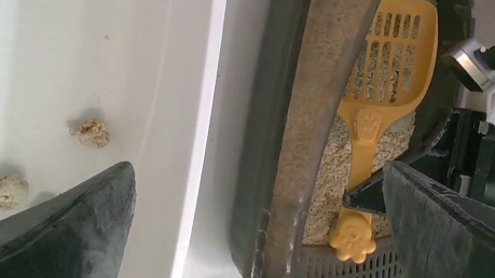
[request] Hey, the gripper's getting a bit close to the yellow scoop at (388,82) — which way should it scoot sideways to line up?
[reply] Right.
[request] Does pushing the gripper 300 mm ahead make its fingertips overshoot the yellow scoop at (388,82)? Reply YES or NO.
[reply] YES.
